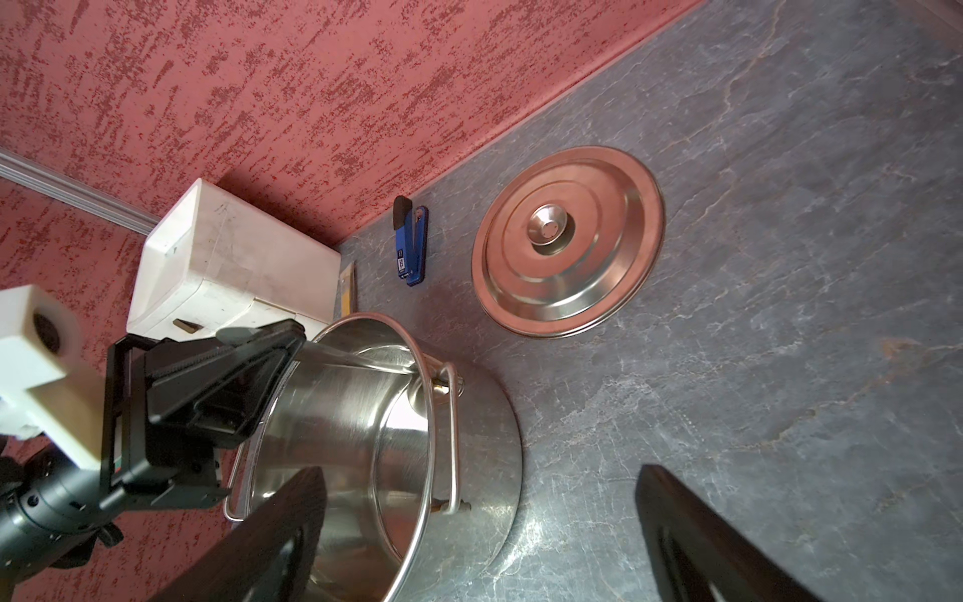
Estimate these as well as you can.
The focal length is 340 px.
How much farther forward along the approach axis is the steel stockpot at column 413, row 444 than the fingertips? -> 10.6 in
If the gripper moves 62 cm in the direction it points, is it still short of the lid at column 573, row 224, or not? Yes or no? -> no
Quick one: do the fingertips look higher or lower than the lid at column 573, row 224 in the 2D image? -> lower
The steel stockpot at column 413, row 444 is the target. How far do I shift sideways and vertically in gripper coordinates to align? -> left 3.5 in / down 11.6 in
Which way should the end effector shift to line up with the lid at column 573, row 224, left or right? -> right
